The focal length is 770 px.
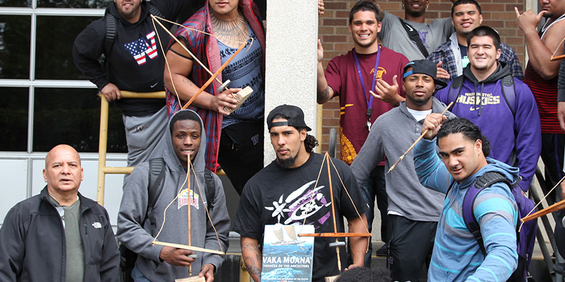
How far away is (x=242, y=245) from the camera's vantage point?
13.6 feet

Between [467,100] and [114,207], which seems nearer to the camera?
[467,100]

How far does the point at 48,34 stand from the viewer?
778 cm

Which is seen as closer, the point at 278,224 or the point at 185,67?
the point at 278,224

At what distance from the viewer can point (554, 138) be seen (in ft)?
16.9

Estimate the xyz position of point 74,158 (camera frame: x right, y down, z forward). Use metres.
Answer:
(-1.10, 0.10, 4.19)

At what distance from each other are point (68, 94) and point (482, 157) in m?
5.20

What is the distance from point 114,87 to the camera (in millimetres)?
5516

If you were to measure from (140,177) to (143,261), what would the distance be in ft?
1.55

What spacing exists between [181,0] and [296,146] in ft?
6.78

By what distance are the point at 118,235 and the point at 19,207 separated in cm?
52

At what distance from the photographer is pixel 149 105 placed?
5621 millimetres

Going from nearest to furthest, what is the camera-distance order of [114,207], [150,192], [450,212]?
[450,212], [150,192], [114,207]

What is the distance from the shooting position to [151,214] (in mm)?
4351

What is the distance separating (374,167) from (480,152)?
51.3 inches

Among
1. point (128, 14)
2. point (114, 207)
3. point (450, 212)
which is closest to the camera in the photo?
point (450, 212)

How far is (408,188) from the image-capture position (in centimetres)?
451

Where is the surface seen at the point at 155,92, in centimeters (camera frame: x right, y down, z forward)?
(-90, -35, 557)

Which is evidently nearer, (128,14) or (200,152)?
(200,152)

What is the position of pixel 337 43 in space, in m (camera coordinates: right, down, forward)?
(0.54, -0.95, 7.47)

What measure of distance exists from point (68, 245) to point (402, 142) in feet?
6.38

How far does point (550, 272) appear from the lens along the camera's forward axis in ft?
16.8

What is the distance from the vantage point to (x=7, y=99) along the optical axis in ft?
25.3
